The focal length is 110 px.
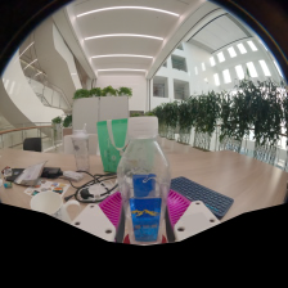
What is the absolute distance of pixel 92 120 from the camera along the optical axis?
8.515 ft

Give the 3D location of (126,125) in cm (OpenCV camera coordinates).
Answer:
(-8.2, -8.1, 50.0)

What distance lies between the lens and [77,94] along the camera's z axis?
7.952ft

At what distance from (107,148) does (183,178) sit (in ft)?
1.221

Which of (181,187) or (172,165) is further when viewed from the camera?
(172,165)

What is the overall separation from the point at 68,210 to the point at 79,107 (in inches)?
115.25

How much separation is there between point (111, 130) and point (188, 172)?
0.435 metres

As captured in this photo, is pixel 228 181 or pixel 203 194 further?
pixel 228 181

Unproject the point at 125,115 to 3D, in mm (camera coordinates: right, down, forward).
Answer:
(-488, -714, 2749)

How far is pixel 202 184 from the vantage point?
1.302 feet

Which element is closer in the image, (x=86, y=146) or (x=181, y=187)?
(x=181, y=187)

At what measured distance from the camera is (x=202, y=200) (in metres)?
0.281

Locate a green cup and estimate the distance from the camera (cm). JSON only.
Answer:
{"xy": [113, 139], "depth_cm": 50.6}

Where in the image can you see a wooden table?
[238,174]

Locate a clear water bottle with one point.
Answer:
[143, 180]

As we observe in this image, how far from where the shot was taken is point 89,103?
2.514 metres

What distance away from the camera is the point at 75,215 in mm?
199

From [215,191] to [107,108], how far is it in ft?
9.237

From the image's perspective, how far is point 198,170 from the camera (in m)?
0.559

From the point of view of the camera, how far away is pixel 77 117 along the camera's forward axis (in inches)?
98.10

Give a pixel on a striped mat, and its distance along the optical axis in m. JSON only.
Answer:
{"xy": [203, 195], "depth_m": 0.301}
